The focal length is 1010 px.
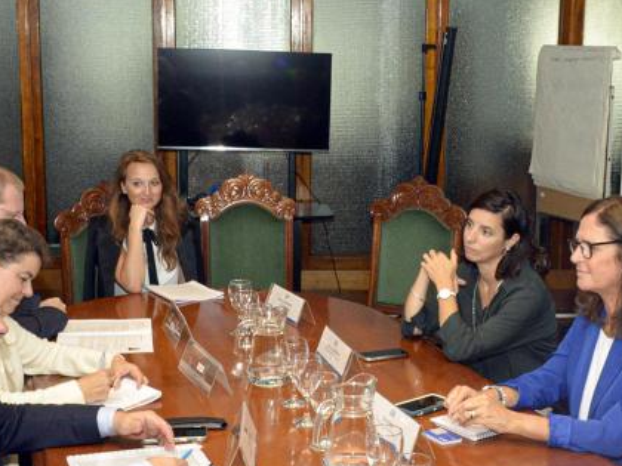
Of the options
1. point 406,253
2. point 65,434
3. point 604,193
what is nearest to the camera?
point 65,434

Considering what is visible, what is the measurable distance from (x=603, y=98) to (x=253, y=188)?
223 cm

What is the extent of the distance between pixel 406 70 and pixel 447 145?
566 millimetres

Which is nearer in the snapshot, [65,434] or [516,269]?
[65,434]

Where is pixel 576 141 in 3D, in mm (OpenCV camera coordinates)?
(1574, -544, 5936)

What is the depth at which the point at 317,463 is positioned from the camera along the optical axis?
219 cm

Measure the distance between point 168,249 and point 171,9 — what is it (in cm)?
252

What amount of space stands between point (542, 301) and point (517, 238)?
0.22 metres

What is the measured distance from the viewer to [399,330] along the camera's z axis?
3407mm

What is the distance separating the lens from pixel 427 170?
6468 millimetres

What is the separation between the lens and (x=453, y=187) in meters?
6.73

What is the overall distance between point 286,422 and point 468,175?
450cm

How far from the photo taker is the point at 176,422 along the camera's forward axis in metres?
2.44

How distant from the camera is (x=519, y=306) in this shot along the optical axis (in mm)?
3140

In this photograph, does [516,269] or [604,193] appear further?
[604,193]

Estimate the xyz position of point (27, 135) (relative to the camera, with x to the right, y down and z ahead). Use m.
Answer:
(-1.77, -0.61, 6.42)

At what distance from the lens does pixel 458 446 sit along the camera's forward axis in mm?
2303

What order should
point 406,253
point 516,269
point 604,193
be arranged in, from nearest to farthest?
point 516,269 < point 406,253 < point 604,193

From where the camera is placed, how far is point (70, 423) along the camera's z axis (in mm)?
2417

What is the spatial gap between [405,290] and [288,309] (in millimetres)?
1221

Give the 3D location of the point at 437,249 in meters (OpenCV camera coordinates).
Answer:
(0.56, 0.07, 4.48)

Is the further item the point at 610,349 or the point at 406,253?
the point at 406,253

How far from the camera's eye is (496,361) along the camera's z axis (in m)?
3.25
